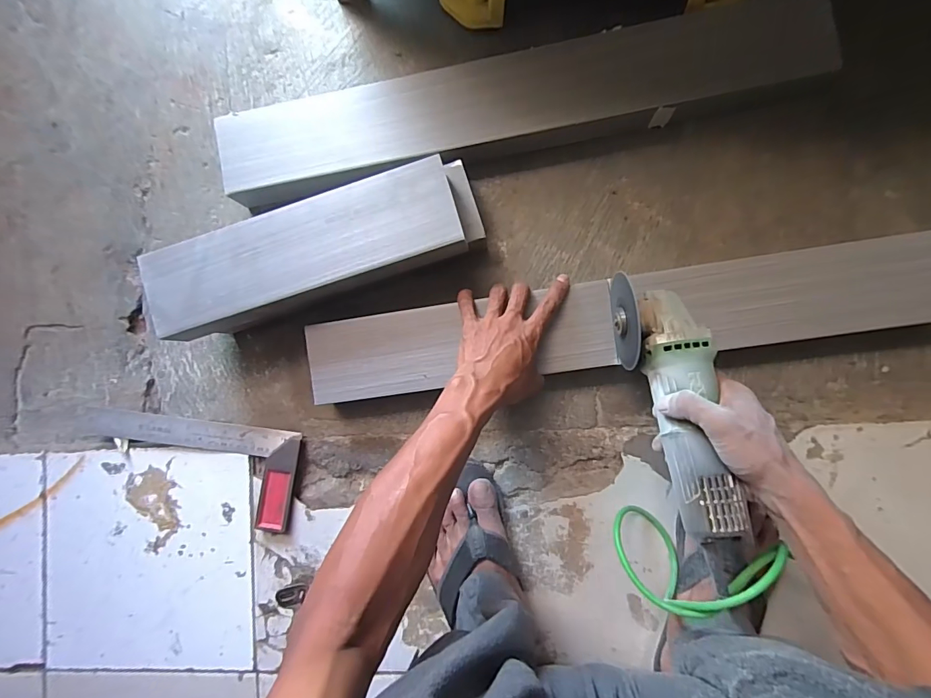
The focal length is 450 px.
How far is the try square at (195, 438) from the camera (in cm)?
59.5
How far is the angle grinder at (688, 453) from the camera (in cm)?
44.6
